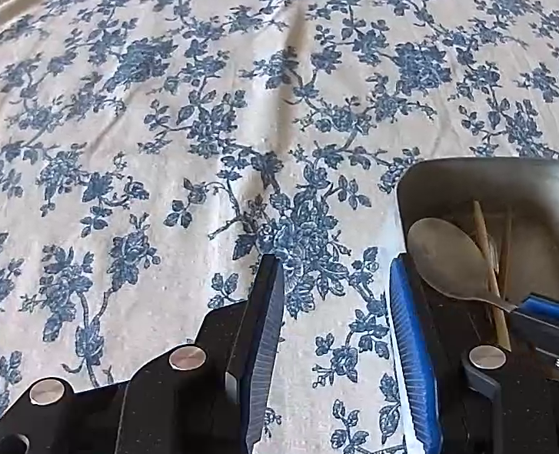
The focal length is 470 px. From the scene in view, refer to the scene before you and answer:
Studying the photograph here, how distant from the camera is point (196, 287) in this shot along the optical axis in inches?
9.99

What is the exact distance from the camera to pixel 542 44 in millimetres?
381

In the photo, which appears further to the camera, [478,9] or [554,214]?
[478,9]

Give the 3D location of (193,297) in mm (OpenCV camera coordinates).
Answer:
(-47, 38, 251)

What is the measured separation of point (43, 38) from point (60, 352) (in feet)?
0.985

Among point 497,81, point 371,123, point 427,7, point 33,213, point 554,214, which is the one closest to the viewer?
point 554,214

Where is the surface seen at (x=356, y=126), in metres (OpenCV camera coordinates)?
(0.053, -0.069, 0.317)

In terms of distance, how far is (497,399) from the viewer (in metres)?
0.071

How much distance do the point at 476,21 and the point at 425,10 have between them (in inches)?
2.04

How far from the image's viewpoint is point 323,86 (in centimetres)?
34.0

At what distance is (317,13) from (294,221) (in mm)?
226

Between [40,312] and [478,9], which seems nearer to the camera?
[40,312]

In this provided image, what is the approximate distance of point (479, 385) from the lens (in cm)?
7.7

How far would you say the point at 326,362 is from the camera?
9.11 inches

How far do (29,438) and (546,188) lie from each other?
272 millimetres

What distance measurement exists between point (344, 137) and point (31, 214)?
0.216m

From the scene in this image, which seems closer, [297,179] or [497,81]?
[297,179]

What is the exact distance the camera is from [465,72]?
13.85 inches

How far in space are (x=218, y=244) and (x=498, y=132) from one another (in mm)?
215

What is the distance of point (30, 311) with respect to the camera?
0.242m

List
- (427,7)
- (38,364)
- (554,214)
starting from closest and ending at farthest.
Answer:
1. (38,364)
2. (554,214)
3. (427,7)

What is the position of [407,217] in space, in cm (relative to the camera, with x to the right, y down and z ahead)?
(6.7, -0.4, 24.3)

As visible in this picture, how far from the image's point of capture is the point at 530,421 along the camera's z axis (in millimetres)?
64
